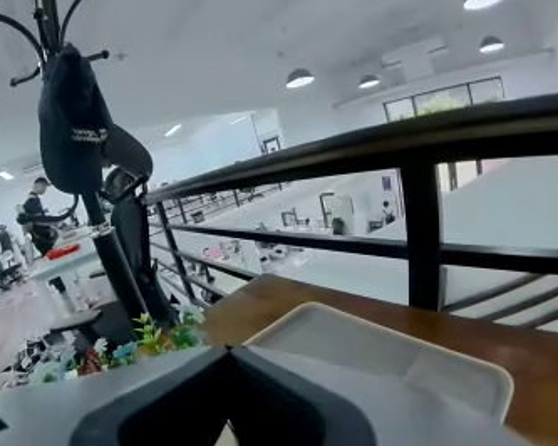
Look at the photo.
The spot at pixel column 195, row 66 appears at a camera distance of 3.8 m.
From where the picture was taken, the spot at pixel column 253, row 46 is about 4.2 m away.
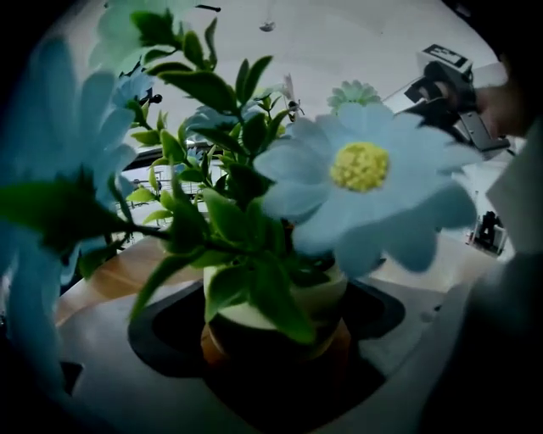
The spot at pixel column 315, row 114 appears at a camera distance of 3.2 m.
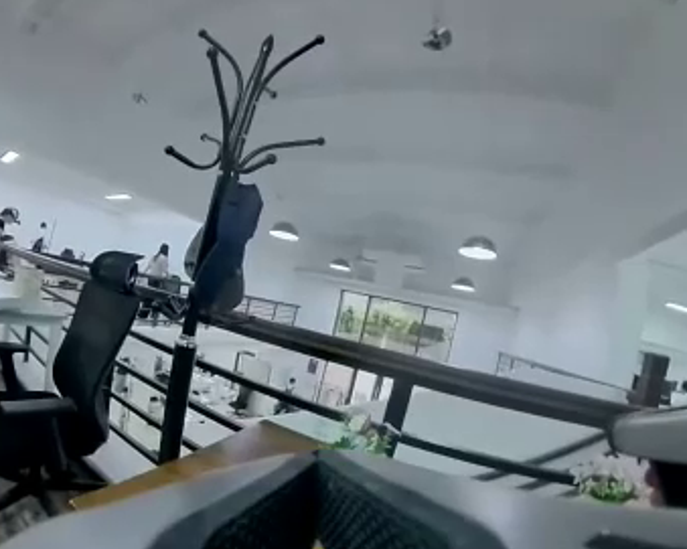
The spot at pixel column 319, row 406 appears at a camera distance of 0.9 m.
